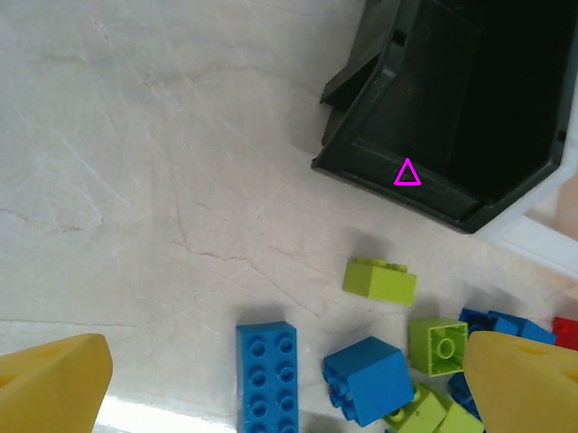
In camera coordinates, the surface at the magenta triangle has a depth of 20.2 cm.
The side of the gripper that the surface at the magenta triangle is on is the right.
